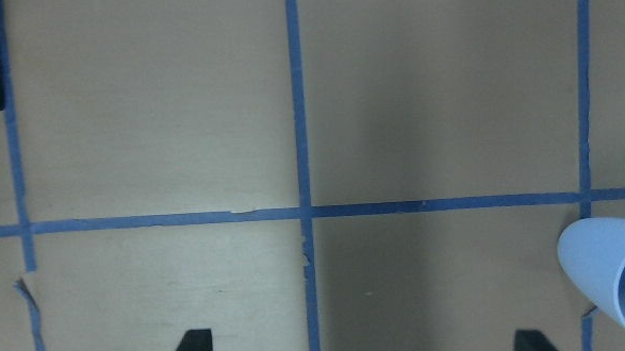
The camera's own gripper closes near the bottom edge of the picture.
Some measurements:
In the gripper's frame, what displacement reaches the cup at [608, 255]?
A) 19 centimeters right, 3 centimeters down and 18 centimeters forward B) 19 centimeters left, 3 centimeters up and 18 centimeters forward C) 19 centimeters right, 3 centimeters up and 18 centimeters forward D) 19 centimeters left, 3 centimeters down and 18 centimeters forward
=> A) 19 centimeters right, 3 centimeters down and 18 centimeters forward
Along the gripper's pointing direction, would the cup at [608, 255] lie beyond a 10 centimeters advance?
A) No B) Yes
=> B) Yes
